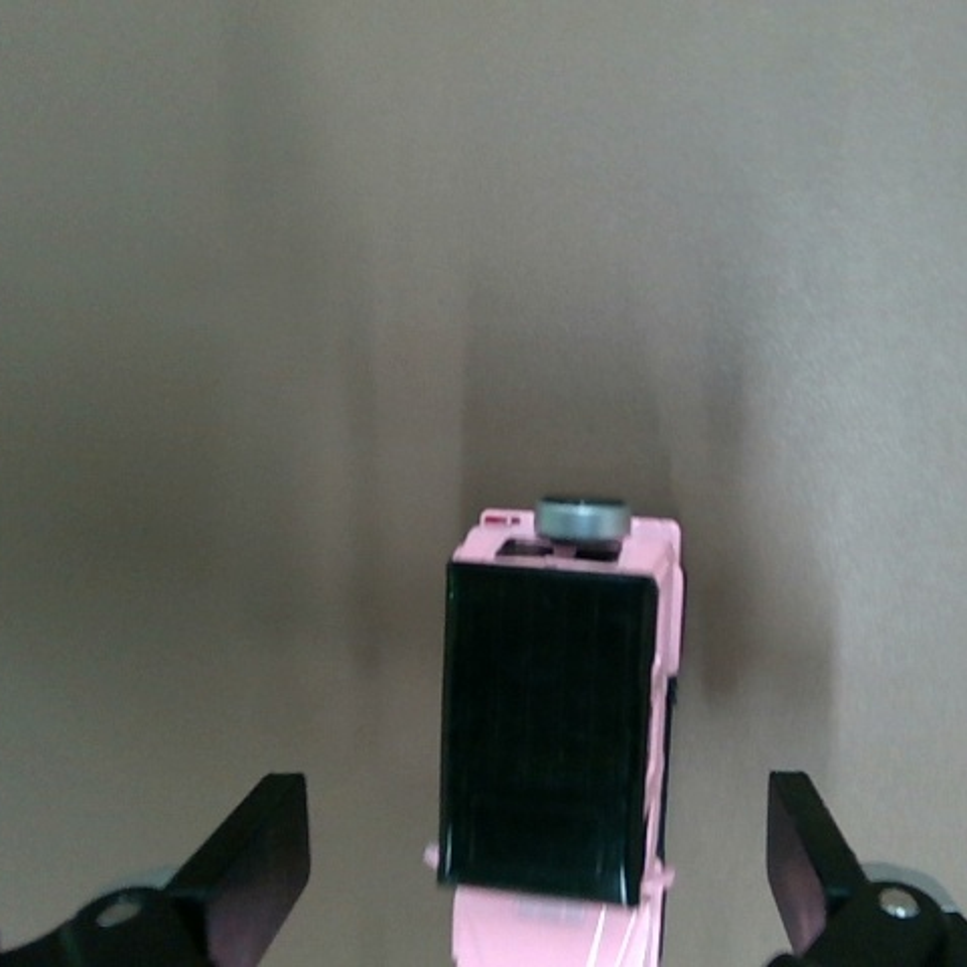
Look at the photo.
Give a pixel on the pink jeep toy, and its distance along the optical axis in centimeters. x=553, y=756, 14 cm
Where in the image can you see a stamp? no stamp visible
